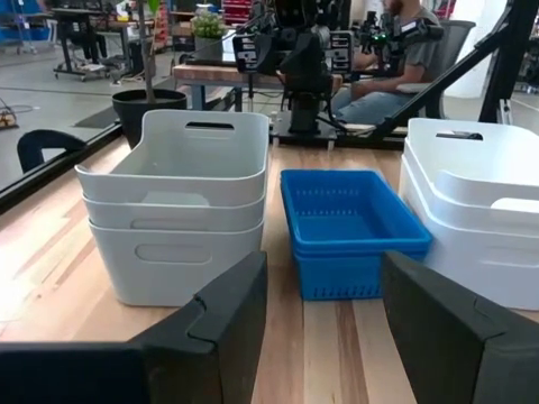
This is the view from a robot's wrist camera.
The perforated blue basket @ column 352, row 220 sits 35.4 centimetres from the gripper's fingertips.
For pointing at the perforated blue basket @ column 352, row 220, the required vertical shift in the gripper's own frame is down.
